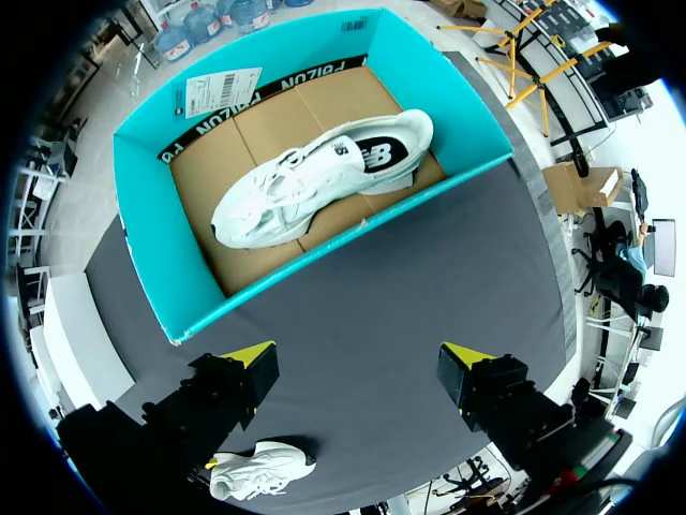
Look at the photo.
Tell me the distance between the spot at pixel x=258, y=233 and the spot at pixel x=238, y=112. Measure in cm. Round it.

23 cm

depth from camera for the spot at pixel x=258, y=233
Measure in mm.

238 mm

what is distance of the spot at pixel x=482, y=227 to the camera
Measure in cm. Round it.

35 cm

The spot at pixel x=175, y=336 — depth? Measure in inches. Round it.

6 in

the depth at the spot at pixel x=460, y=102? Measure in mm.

202 mm

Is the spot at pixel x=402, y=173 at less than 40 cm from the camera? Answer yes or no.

Yes

